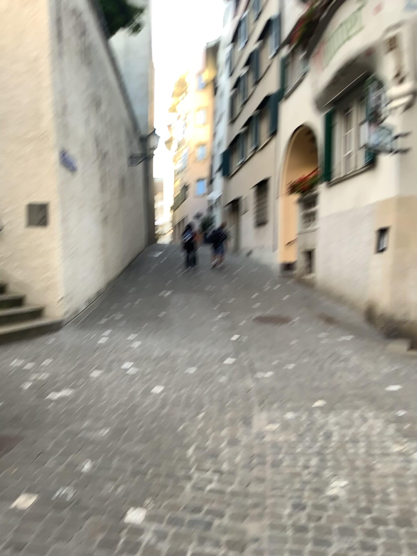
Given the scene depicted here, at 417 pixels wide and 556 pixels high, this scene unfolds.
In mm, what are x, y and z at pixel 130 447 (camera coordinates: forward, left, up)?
(3031, 508, -1154)

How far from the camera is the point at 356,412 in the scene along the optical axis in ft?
12.3

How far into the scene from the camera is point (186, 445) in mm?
3143

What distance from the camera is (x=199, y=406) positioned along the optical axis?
382 cm

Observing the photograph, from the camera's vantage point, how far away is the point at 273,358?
4926 mm

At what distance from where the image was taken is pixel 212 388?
4.20 metres

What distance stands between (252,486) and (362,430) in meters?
1.21

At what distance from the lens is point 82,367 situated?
4902 millimetres

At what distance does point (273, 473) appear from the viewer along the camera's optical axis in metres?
2.80

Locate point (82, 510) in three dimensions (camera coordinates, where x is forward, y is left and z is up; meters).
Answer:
(2.30, 0.62, -1.19)

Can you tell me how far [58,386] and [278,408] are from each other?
1.98 metres

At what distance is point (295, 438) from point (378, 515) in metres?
1.00

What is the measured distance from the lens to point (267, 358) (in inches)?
194

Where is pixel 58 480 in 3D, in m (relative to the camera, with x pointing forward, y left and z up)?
(2.57, 0.83, -1.16)

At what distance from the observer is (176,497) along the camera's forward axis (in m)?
2.48

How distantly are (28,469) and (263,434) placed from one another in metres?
1.60
